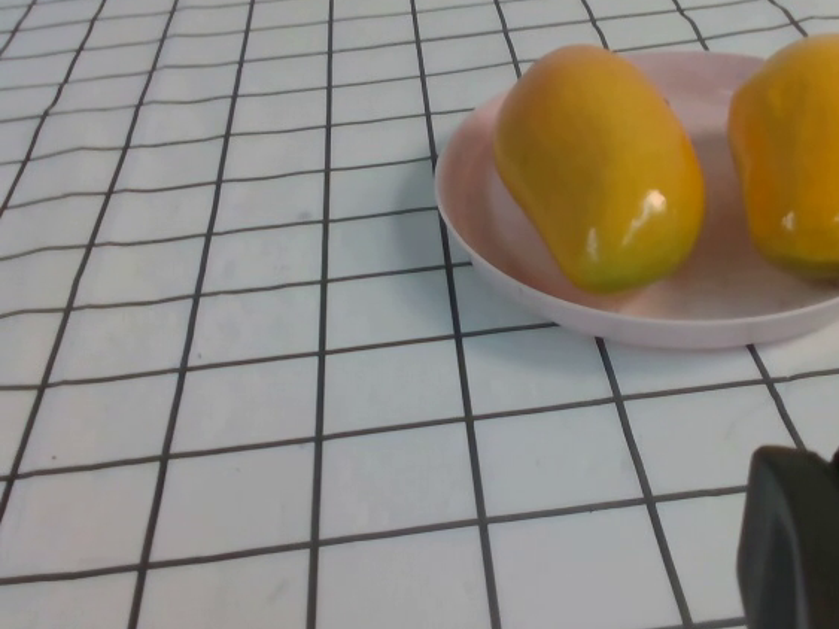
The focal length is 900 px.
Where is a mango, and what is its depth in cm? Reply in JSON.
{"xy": [593, 155], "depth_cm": 30.1}
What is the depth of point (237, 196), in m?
0.393
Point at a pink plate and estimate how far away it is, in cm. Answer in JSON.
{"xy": [726, 297], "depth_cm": 31.0}
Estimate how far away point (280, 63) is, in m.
0.487
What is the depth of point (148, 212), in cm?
39.0
